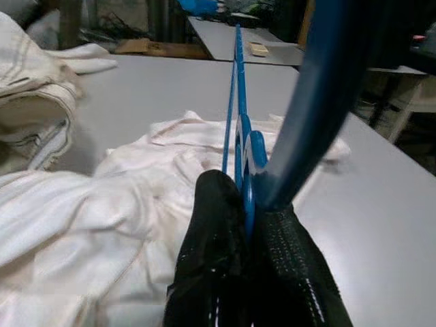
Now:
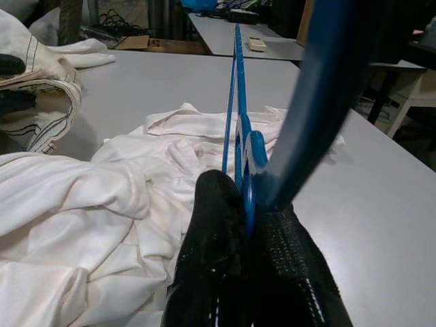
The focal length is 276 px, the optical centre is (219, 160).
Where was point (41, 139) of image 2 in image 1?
[42, 151]
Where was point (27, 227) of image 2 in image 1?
[32, 252]
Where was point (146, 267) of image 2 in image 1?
[156, 290]
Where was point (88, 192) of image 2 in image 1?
[96, 213]
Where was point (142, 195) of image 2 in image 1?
[150, 213]
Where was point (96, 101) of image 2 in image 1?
[98, 109]
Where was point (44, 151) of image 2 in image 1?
[46, 168]
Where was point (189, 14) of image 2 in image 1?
[188, 17]
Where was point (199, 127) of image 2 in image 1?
[204, 137]
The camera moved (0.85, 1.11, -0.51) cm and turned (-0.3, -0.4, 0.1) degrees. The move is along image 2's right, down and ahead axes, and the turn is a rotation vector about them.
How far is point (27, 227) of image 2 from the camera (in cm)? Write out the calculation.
Match in image 1: (32, 252)
Lens distortion: small
Without the rotation = (32, 252) rotated by (0.3, 0.4, -0.1) degrees = (35, 250)
Parallax in y = 250 - 227 = 23 px
Pixels from centre = 250 - 160 = 90 px
Depth = (focal length * move down - pixels from centre * move ahead) / parallax = (276 * 1.11 - 90 * (-0.51)) / 23 = (306.36 - (-45.9)) / 23 = 352.26 / 23 = 15.3 cm
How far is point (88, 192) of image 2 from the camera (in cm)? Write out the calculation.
Match in image 1: (96, 213)
Lens distortion: small
Without the rotation = (96, 213) rotated by (0.3, 0.4, -0.1) degrees = (99, 212)
Parallax in y = 212 - 192 = 20 px
Pixels from centre = 212 - 160 = 52 px
Depth = (focal length * move down - pixels from centre * move ahead) / parallax = (276 * 1.11 - 52 * (-0.51)) / 20 = (306.36 - (-26.52)) / 20 = 332.88 / 20 = 16.6 cm
